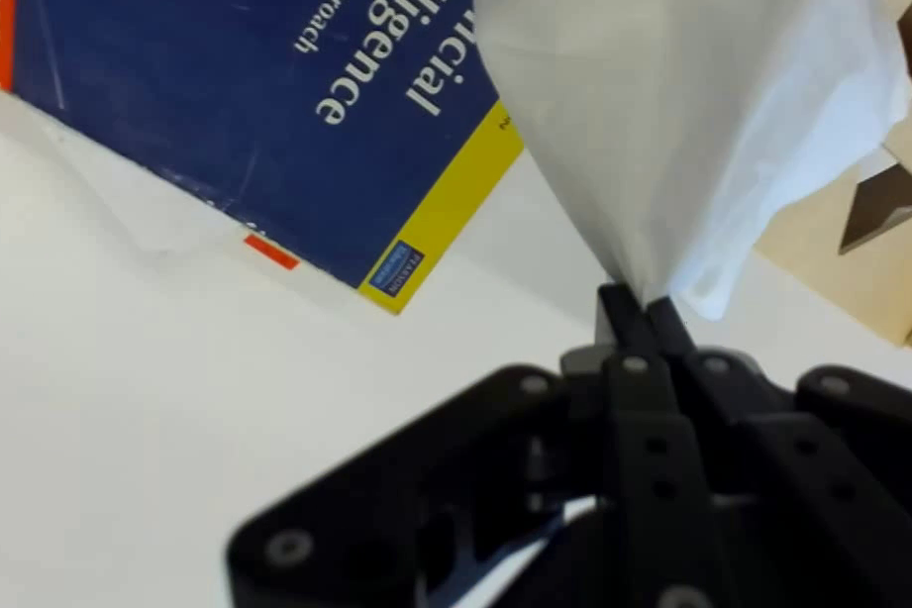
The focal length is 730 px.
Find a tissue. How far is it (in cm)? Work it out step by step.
Location: (690, 73)
Endpoints: (506, 107), (907, 107)
Size in the image = 907 - 506 = 401 px
Real size ≈ 8.8 cm
Depth = focal length * real size / size in the image = 730 * 8.8 / 401 = 16.0 cm
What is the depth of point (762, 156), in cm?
15.5
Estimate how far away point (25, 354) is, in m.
0.347
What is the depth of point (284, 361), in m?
0.384
